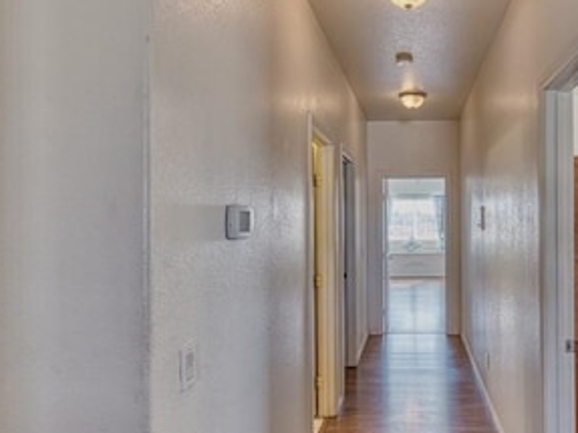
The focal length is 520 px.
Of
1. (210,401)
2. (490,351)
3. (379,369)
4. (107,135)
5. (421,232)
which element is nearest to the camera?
(107,135)

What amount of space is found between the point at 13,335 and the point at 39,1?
2.45ft

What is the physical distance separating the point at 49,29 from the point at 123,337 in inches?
27.9

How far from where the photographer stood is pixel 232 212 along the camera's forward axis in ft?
5.81

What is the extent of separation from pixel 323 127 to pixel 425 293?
7.58m

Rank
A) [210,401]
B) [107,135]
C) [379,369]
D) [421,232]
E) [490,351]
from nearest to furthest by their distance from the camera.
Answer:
[107,135] → [210,401] → [490,351] → [379,369] → [421,232]

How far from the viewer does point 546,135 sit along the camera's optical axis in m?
2.03

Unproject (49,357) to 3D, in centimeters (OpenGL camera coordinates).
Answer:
(-50, -32, -131)

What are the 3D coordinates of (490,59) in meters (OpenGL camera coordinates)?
(1.48, 1.15, -3.56)

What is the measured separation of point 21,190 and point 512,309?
95.9 inches

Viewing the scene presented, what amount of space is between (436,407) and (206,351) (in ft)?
9.35

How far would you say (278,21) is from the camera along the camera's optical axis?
94.1 inches

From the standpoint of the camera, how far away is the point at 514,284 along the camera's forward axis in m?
2.72

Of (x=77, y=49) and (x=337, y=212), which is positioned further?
(x=337, y=212)

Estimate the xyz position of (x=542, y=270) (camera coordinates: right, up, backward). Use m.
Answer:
(1.09, -0.24, -2.04)

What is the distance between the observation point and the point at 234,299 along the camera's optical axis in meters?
1.84

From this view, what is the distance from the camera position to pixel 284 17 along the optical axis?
2488 mm

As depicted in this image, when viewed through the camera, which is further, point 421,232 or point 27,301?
point 421,232

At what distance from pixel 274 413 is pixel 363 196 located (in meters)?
3.59

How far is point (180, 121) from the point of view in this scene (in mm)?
1450

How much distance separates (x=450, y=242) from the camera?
6025mm

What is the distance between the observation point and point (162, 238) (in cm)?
136

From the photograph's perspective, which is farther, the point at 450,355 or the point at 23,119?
the point at 450,355
